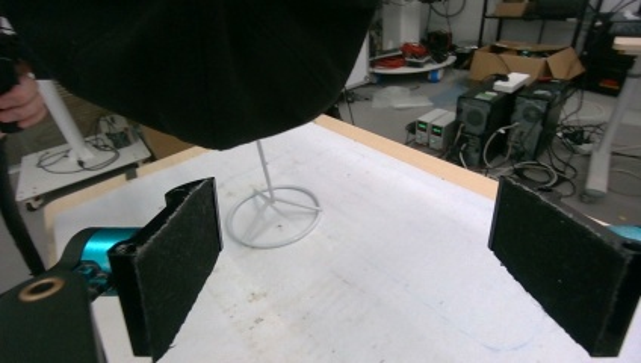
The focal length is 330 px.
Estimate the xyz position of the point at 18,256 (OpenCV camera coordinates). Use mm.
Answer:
(-1341, 336, 1453)

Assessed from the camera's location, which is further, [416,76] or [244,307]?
[416,76]

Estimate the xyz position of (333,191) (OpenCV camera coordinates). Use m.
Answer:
(0.020, 0.016, 0.507)

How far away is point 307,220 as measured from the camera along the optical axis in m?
0.46

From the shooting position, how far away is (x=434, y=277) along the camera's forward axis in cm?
35.2

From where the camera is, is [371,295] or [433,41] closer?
[371,295]

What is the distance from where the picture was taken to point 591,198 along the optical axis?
137.8cm

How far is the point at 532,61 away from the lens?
2169mm

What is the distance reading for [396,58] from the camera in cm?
292.4

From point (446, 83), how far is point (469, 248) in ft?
9.00

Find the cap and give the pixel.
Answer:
(204, 61)

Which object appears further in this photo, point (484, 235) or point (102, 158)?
point (102, 158)

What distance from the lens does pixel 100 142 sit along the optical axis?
219.9 centimetres

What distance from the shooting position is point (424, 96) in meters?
2.62

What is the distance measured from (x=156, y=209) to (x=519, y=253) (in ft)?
1.77

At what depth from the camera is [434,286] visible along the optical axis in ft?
1.12

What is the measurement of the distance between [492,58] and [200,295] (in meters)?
2.67

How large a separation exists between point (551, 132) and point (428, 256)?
5.550 feet
